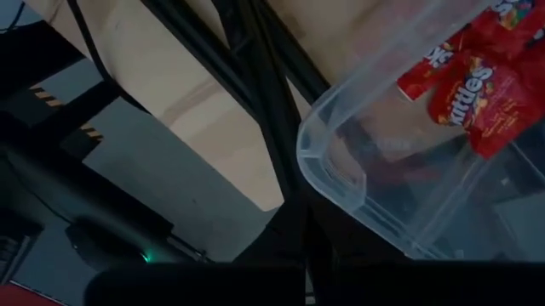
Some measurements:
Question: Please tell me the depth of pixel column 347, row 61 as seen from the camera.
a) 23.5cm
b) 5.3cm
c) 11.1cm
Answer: a

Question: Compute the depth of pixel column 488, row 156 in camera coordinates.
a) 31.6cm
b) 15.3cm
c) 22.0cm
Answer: c

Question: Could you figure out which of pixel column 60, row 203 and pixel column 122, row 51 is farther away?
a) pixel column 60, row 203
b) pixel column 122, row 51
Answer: a

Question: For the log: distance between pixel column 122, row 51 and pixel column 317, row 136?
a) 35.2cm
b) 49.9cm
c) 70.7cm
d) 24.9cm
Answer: d

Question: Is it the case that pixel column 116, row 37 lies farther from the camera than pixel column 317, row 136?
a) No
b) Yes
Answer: b

